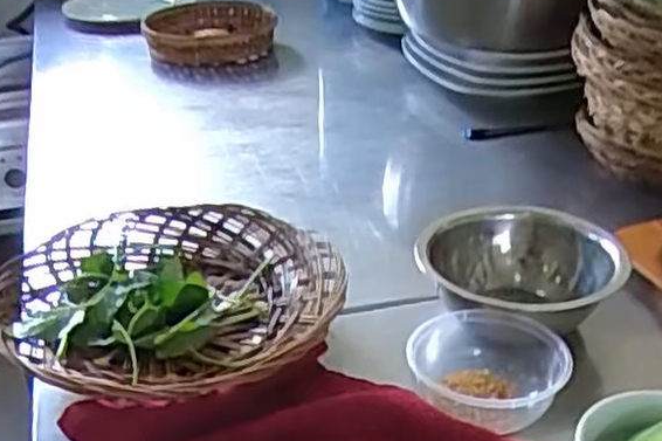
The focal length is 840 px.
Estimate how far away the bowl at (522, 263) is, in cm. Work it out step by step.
Edge pixels: (418, 237), (623, 286)
Real size ≈ 15.2 cm
Apparent size = √((623 - 418)² + (286 - 237)²) = 211 px
Distance from the camera = focal length × real size / apparent size = 840 × 15.2 / 211 = 60.5 cm
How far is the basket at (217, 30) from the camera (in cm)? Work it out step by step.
Edge pixels: (141, 33), (277, 25)
Real size ≈ 20.2 cm
Apparent size = √((277 - 141)² + (33 - 25)²) = 136 px
Distance from the camera = focal length × real size / apparent size = 840 × 20.2 / 136 = 124.8 cm
